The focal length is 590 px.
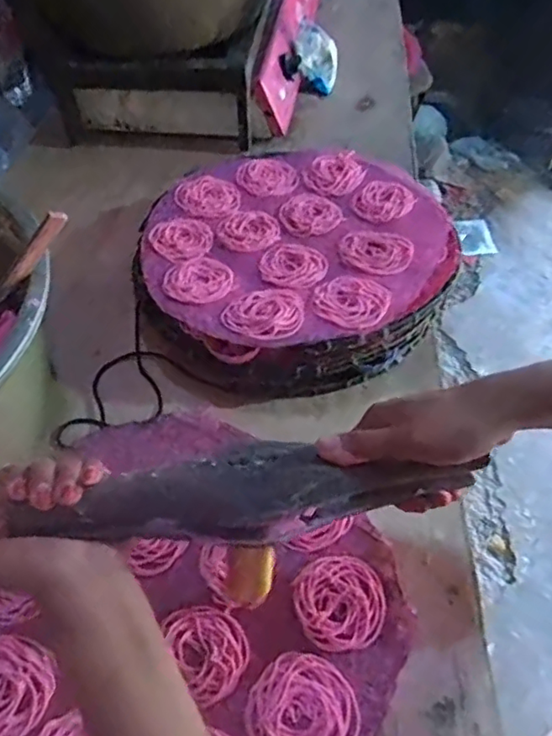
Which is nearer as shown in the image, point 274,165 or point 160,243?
point 160,243

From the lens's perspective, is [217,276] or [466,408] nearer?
[466,408]

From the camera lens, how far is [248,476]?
37.9cm

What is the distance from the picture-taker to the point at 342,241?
68.6 centimetres

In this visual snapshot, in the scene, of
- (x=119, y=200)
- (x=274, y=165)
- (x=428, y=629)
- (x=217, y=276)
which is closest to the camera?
(x=428, y=629)

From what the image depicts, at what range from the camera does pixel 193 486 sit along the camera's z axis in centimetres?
37.1

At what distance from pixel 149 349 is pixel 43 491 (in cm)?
32.7

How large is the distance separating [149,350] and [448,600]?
0.39 metres

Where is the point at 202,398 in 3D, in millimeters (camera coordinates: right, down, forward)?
(-80, 32, 629)

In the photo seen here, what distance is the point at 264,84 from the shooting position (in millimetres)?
914

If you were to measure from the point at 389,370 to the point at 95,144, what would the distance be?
67.8 centimetres

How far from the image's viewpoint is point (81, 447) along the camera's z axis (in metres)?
0.58

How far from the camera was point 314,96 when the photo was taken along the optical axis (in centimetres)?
109.3

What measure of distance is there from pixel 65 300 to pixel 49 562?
1.357ft

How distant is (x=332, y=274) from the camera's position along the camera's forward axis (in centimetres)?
64.7

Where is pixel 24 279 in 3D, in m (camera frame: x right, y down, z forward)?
(-0.217, -0.077, 0.492)

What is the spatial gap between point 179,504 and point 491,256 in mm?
2128

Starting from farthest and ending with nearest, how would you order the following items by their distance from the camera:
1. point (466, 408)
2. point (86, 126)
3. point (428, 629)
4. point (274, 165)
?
1. point (86, 126)
2. point (274, 165)
3. point (428, 629)
4. point (466, 408)

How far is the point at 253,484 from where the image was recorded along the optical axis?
37.5 cm

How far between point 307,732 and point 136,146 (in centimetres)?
88.8

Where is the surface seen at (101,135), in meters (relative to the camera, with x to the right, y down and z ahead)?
(-0.303, -0.403, 0.987)

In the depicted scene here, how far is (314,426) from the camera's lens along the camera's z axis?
59.7cm

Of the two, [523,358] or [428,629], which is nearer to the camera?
[428,629]
